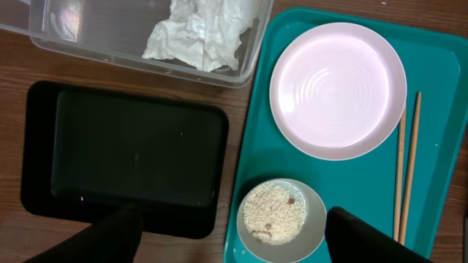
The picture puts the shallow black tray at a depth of 35.2 cm.
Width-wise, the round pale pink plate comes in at 18.4 cm.
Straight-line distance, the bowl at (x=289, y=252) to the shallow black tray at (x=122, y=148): 28.5 cm.
